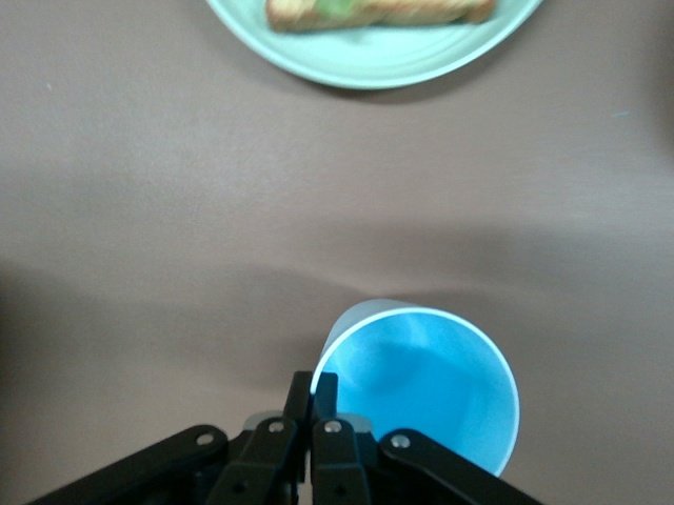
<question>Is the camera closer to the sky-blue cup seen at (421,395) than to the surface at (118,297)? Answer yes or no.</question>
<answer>Yes</answer>
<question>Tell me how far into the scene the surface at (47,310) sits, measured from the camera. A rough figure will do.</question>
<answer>25 cm</answer>
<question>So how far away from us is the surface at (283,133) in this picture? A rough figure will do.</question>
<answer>23 cm</answer>
